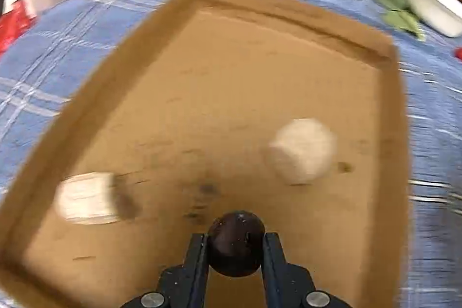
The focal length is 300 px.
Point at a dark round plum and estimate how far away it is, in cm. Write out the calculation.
Location: (236, 244)
Endpoints: (230, 277), (239, 211)
Span in pixels = √((239 - 230)² + (277 - 211)²) = 67 px
Physical span ≈ 2.7 cm
Depth = focal length × physical span / span in pixels = 300 × 2.7 / 67 = 12.1 cm
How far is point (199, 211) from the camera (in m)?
0.171
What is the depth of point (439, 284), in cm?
16.2
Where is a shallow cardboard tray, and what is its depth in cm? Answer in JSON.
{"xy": [187, 69], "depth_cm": 23.3}
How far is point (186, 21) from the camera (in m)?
0.264
